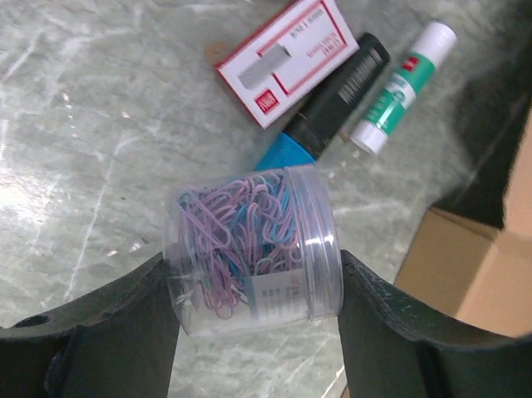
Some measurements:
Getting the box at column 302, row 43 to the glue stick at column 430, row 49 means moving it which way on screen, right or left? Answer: right
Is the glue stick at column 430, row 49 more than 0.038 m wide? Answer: No.
